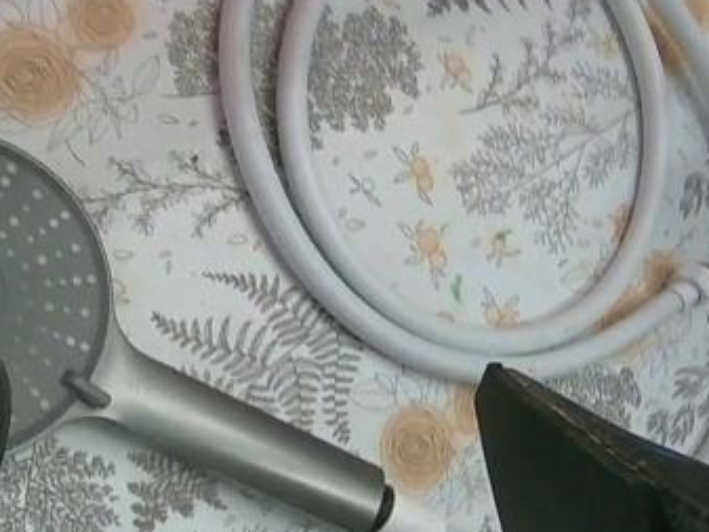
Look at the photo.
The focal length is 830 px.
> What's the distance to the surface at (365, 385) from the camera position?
Approximately 37.8 centimetres
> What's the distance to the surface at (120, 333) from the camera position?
Approximately 30.7 centimetres
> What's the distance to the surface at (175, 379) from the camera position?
Approximately 31.4 centimetres
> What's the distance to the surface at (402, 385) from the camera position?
Approximately 38.9 centimetres
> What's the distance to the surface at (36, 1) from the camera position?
Approximately 32.4 centimetres
